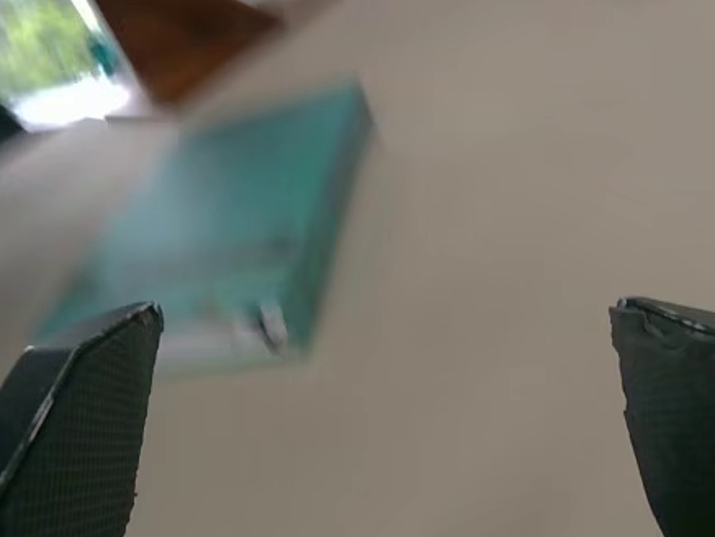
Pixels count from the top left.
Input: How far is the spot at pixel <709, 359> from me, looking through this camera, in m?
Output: 0.076 m.
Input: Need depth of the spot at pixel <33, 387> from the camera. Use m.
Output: 0.068 m.
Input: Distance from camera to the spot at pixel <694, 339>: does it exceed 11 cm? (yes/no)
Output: No.
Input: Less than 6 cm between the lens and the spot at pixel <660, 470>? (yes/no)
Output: No.
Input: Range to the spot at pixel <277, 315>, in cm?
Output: 29.8 cm.
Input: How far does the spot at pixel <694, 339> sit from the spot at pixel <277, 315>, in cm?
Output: 23.3 cm.
